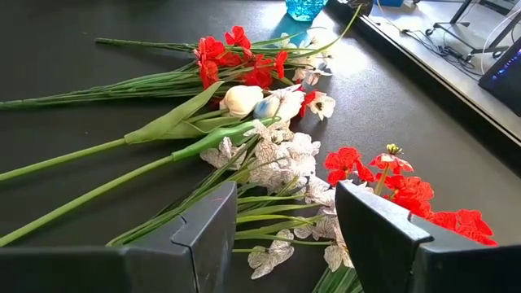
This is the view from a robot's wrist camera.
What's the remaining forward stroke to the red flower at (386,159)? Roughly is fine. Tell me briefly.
The red flower at (386,159): 91 millimeters.
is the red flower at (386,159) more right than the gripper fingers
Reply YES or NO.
YES
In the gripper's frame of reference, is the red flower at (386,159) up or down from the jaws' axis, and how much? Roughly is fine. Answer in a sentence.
The up/down move of the end effector in its own frame that lines it up with the red flower at (386,159) is 25 millimeters down.
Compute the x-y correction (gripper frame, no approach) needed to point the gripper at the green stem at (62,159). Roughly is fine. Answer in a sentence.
In the end effector's frame, pointing the fingers straight at the green stem at (62,159) calls for a shift of 163 millimeters to the left and 22 millimeters down.
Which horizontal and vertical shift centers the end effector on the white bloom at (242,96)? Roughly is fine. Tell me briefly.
Approximately 33 millimeters to the left and 11 millimeters up.
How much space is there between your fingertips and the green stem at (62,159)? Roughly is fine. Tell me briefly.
184 millimeters.
